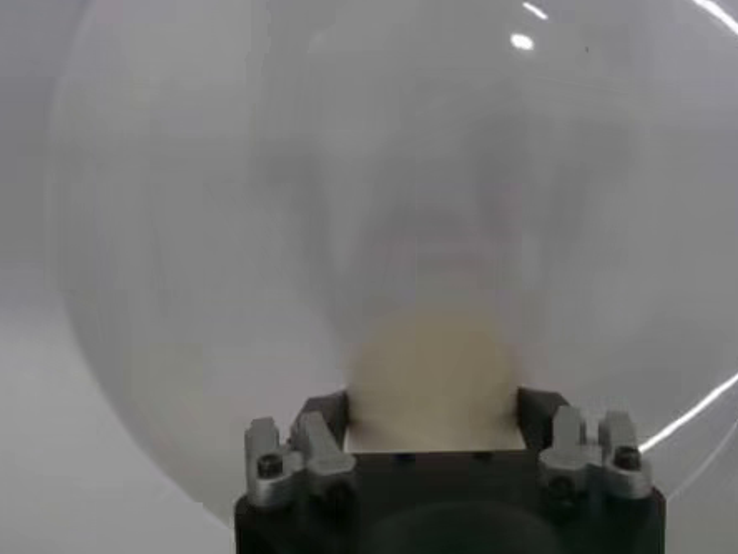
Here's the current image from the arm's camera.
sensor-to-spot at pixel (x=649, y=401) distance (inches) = 9
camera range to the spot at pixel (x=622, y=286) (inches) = 9
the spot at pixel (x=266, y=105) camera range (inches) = 10
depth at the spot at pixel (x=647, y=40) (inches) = 9
